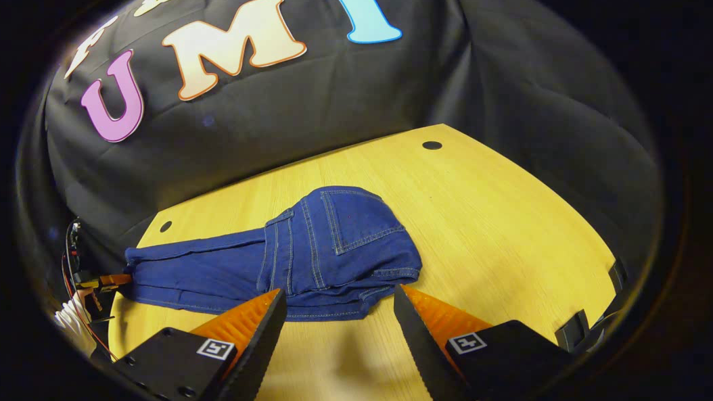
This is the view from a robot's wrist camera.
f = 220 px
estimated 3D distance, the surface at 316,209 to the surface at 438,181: 10.4 in.
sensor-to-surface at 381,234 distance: 10.7 in.
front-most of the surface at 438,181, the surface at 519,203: The surface at 519,203.
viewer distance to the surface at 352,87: 21.5 in.
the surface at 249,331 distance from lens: 3.2 in.
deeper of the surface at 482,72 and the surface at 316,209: The surface at 482,72.
